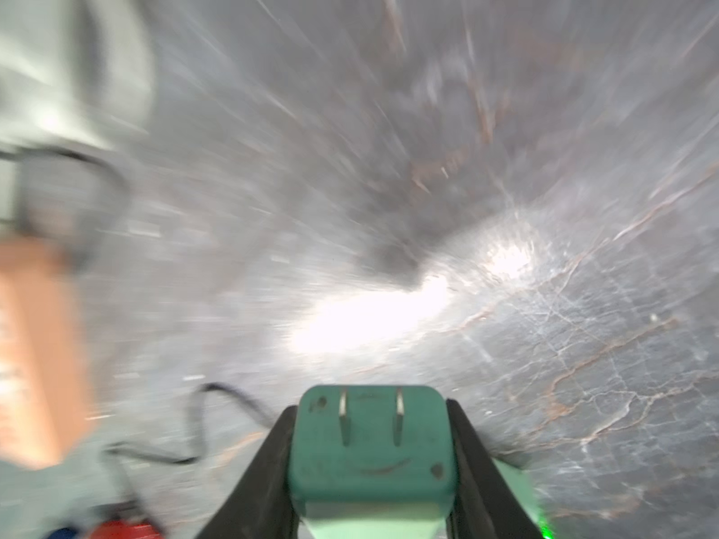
Identify whichever of point (295, 265) and the green plug adapter at (370, 442) lies farther from the camera. Tell me briefly. The farther one is point (295, 265).
how far away is the green plug adapter at (370, 442) from point (23, 281)
Report lengths in cm. Roughly is fine. Tell me briefly. 20 centimetres or so.
What's the distance to point (171, 297) from the camera position in cm? Roughly is fine. Tell me briefly. Close to 18 centimetres.
What distance separates point (448, 25) from the camera in cm? Roughly is fine. Tell me briefly. 11 centimetres or so.
